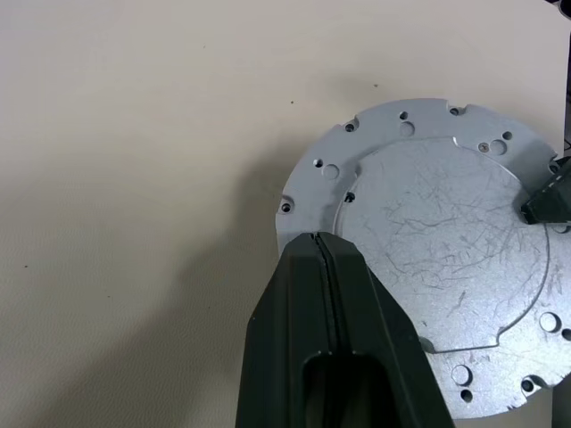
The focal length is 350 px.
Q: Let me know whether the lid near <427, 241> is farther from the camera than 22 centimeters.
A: No
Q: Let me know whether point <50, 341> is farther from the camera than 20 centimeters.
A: No
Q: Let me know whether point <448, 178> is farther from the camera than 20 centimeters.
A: No
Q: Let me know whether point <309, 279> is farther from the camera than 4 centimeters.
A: Yes
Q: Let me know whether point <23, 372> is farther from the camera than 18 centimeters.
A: No
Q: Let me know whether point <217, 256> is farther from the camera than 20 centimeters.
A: No
